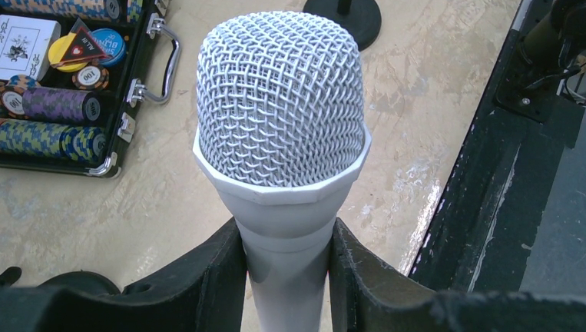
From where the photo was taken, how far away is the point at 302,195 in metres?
0.078

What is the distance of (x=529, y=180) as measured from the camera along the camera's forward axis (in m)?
0.383

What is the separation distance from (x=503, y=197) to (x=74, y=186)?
1.650ft

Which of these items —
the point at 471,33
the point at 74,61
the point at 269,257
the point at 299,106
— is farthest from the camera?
the point at 471,33

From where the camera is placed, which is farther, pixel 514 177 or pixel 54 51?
pixel 54 51

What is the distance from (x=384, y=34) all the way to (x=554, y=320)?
47.8cm

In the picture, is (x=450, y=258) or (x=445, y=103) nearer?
(x=450, y=258)

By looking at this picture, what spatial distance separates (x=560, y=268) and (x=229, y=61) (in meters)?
0.443

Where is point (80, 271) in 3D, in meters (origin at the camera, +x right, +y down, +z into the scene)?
(-0.227, 0.113, 0.358)

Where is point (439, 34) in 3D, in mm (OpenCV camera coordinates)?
(207, -185, 456)

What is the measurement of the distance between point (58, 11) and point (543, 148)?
0.632 meters

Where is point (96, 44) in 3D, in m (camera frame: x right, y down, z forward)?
(-0.243, -0.151, 0.416)

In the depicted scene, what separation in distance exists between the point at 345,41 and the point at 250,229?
5.7cm

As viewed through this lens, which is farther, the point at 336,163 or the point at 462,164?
the point at 462,164

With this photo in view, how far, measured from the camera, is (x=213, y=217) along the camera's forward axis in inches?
14.96

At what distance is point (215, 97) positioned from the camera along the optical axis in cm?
7.5

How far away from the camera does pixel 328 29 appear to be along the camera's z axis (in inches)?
3.14

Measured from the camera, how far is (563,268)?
35.3 centimetres

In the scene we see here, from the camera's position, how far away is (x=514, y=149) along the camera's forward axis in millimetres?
397

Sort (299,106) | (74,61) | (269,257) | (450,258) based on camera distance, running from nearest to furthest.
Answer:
(299,106), (269,257), (450,258), (74,61)

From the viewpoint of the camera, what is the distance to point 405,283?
0.075m

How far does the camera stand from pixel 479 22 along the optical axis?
46.2 cm

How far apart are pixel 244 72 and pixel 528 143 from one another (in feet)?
1.467
